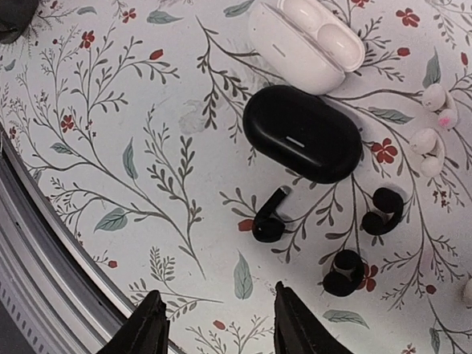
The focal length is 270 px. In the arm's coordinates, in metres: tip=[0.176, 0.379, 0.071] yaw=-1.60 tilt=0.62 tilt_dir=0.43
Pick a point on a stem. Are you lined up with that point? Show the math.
Stem: at (270, 220)
Going straight down, the gripper lands at: (251, 260)
Error right in the picture ≈ 0.012 m
Error up in the picture ≈ 0.025 m
Picture right, in the arm's axes = (cos(yaw), sin(yaw)) = (cos(-1.60), sin(-1.60)) = (-0.029, -1.000)
Picture up, in the arm's axes = (-sin(yaw), cos(yaw)) = (1.000, -0.029)
Move = error right × picture right + error up × picture up = 0.012 × (-0.029, -1.000) + 0.025 × (1.000, -0.029) = (0.025, -0.013) m
Target = tip + move = (0.176, 0.379) + (0.025, -0.013) = (0.201, 0.366) m
Length of the move = √(0.025² + (-0.013)²) = 0.028 m
Lined up (within 0.02 m)? 0.028 ≥ 0.02, so no
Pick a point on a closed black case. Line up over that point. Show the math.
Closed black case: at (303, 134)
Going straight down, the gripper lands at: (251, 260)
Error right in the picture ≈ 0.032 m
Error up in the picture ≈ 0.068 m
Picture right, in the arm's axes = (cos(yaw), sin(yaw)) = (cos(-1.60), sin(-1.60)) = (-0.029, -1.000)
Picture up, in the arm's axes = (-sin(yaw), cos(yaw)) = (1.000, -0.029)
Move = error right × picture right + error up × picture up = 0.032 × (-0.029, -1.000) + 0.068 × (1.000, -0.029) = (0.067, -0.034) m
Target = tip + move = (0.176, 0.379) + (0.067, -0.034) = (0.243, 0.345) m
Length of the move = √(0.067² + (-0.034)²) = 0.075 m
Lined up already (within 0.02 m)? 0.075 ≥ 0.02, so no
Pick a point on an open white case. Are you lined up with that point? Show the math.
Open white case: at (308, 38)
Going straight down, the gripper lands at: (251, 260)
Error right in the picture ≈ 0.041 m
Error up in the picture ≈ 0.123 m
Picture right, in the arm's axes = (cos(yaw), sin(yaw)) = (cos(-1.60), sin(-1.60)) = (-0.029, -1.000)
Picture up, in the arm's axes = (-sin(yaw), cos(yaw)) = (1.000, -0.029)
Move = error right × picture right + error up × picture up = 0.041 × (-0.029, -1.000) + 0.123 × (1.000, -0.029) = (0.122, -0.045) m
Target = tip + move = (0.176, 0.379) + (0.122, -0.045) = (0.298, 0.334) m
Length of the move = √(0.122² + (-0.045)²) = 0.130 m
Lined up (within 0.02 m)? 0.130 ≥ 0.02, so no
